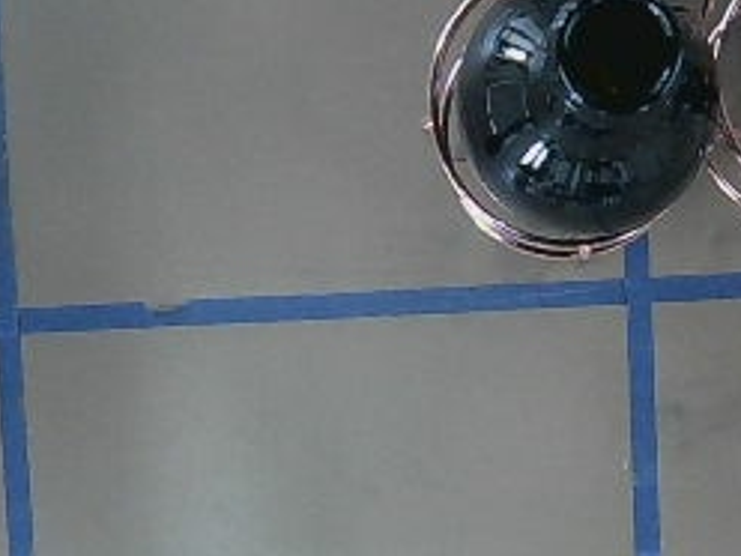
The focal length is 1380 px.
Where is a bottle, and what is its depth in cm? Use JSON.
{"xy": [587, 79], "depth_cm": 27.6}
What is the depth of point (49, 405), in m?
0.535
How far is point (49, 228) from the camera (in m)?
0.530
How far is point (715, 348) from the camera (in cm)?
53.3
